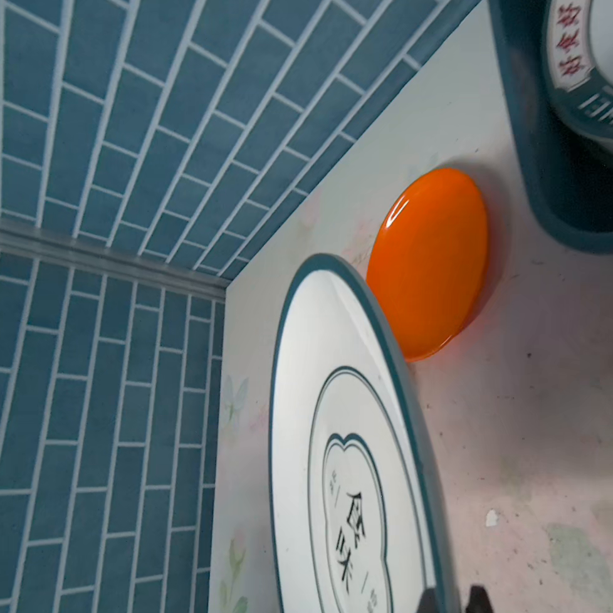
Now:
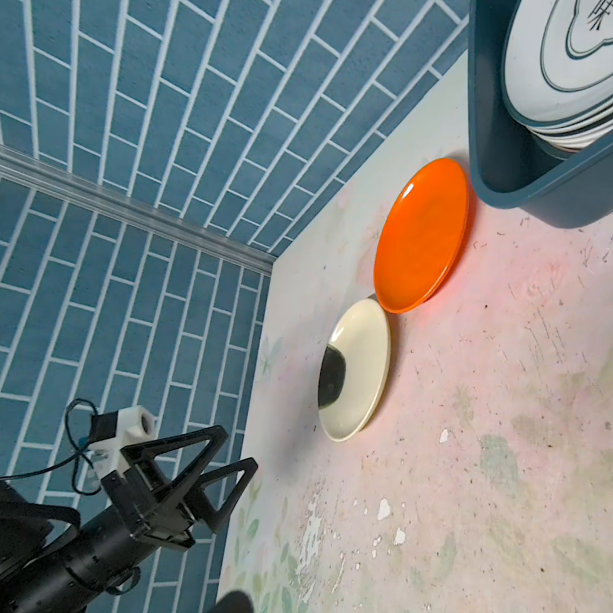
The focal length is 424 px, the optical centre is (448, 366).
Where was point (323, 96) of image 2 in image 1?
[276, 95]
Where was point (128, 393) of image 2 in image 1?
[65, 465]
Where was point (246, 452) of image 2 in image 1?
[219, 509]
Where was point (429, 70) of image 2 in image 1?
[403, 58]
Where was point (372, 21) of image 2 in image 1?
[334, 1]
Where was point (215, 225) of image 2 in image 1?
[151, 251]
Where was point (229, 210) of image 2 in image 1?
[167, 234]
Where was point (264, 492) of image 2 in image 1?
[248, 561]
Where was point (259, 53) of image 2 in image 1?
[191, 46]
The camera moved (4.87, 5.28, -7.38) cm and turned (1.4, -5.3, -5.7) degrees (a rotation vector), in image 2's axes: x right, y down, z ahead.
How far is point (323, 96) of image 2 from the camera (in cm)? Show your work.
In image 1: (276, 95)
Lens distortion: small, but non-square pixels can throw off triangulation
Depth ~ 56.3 cm
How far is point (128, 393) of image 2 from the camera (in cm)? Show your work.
In image 1: (65, 465)
Lens distortion: small, but non-square pixels can throw off triangulation
Depth ~ 72.4 cm
